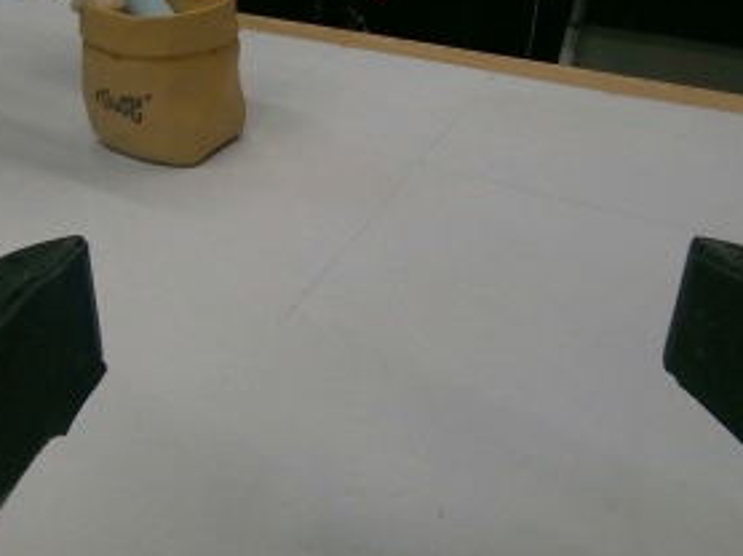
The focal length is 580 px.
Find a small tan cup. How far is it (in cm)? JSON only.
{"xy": [167, 110], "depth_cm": 28.1}
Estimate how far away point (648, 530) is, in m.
0.148
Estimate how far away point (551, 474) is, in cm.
16.1
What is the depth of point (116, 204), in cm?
27.3
